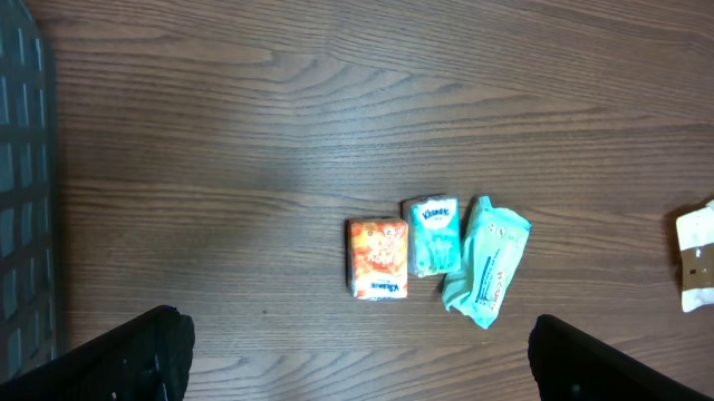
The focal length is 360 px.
**If this photo were mirrored horizontally, would the teal wipes pack @ x=497, y=232 appear to the left or right of the orange tissue pack @ x=377, y=237?**
left

**If the orange tissue pack @ x=377, y=237 and the teal wipes pack @ x=497, y=232 traded places in a tray, with the teal wipes pack @ x=497, y=232 moving to where the orange tissue pack @ x=377, y=237 is, which way in the image would the teal wipes pack @ x=497, y=232 move, right or left?**
left

